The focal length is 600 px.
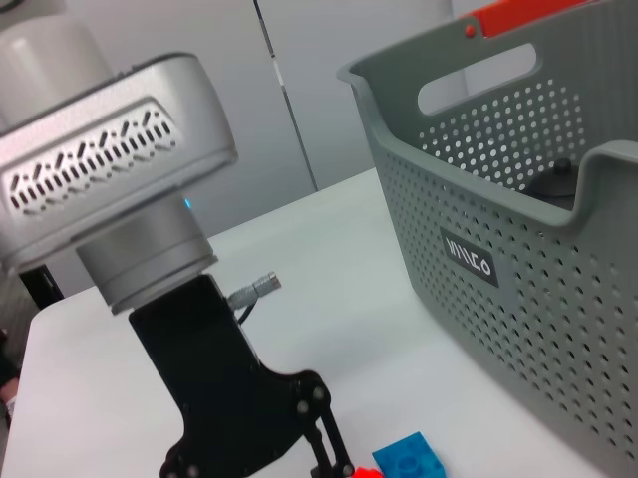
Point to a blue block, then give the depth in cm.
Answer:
(409, 461), 33.9 cm

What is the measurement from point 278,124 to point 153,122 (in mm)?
594

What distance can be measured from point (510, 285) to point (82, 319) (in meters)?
0.488

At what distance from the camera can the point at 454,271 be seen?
36.1 cm

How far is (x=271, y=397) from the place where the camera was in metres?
0.279

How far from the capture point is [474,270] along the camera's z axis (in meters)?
0.333

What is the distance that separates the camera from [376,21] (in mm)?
788

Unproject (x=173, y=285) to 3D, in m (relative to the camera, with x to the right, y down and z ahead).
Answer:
(-0.067, 0.019, 0.268)

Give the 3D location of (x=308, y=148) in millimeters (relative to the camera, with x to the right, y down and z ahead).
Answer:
(-23, -129, 835)

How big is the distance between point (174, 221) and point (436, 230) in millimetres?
163

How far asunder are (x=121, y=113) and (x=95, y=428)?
12.70 inches

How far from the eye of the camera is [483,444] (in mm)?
346

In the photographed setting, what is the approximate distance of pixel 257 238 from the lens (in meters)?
0.683

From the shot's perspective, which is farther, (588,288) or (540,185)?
(540,185)

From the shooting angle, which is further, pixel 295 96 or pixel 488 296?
pixel 295 96

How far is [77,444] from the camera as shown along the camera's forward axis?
1.501ft

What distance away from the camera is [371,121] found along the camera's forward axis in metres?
0.380

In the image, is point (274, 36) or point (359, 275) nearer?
point (359, 275)
